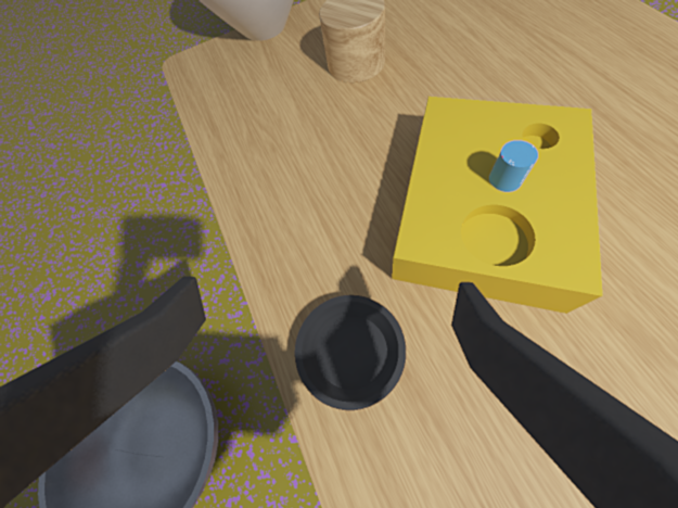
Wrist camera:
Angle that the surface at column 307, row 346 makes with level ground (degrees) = 57
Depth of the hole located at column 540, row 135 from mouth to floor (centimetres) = 1.0
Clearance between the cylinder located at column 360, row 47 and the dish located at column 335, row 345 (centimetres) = 20.3
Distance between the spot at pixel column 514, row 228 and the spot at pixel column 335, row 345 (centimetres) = 12.4
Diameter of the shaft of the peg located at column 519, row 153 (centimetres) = 1.8
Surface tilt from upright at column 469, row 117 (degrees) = 90
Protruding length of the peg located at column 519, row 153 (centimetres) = 2.1
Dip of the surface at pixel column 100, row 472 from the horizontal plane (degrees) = 43
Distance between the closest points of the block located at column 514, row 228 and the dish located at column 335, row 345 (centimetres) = 2.1
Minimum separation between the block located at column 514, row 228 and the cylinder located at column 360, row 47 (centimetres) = 8.0
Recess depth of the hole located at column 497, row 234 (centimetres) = 0.9
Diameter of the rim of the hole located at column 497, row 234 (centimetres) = 3.8
